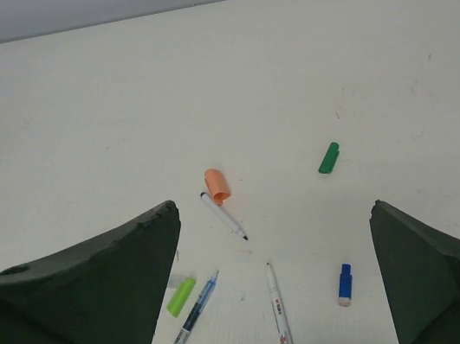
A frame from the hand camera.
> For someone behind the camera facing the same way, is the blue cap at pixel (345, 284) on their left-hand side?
No.
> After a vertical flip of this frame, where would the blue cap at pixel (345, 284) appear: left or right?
Right.
